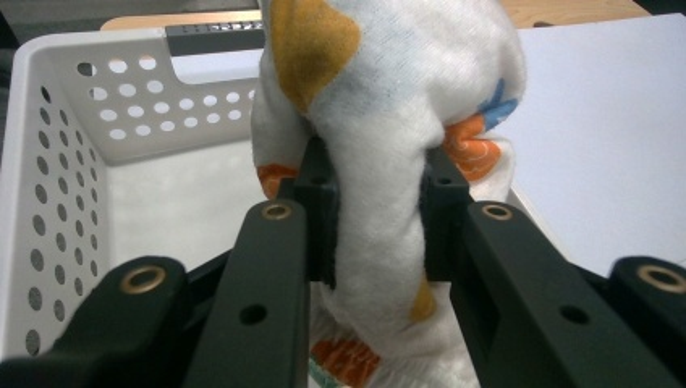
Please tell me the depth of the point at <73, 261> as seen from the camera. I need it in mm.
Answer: The point at <73, 261> sits about 155 mm away.
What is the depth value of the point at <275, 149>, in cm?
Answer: 10.8 cm from the camera.
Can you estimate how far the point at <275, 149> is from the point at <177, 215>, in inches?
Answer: That's roughly 5.6 in.
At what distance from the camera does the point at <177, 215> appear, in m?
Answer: Around 0.220 m.
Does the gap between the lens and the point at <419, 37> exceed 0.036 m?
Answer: Yes
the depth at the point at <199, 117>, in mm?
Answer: 235 mm, roughly.
